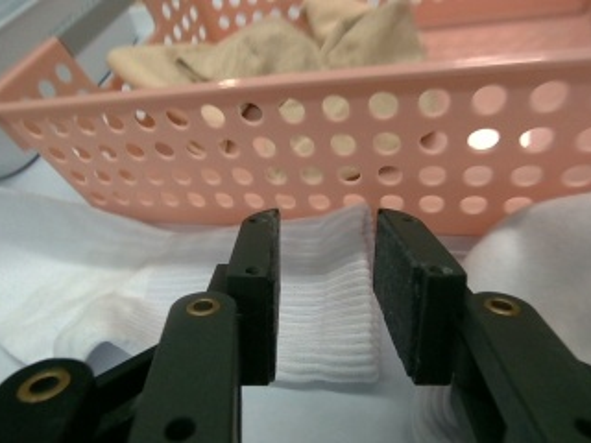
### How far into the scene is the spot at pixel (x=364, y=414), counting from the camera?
13.4 cm

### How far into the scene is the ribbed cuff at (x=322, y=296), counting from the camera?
14.0 cm

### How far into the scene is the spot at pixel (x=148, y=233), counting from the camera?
20.5 cm

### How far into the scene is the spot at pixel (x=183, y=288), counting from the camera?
17.5 cm

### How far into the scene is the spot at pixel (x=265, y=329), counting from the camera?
7.3 cm

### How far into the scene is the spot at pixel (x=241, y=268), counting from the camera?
7.6 cm

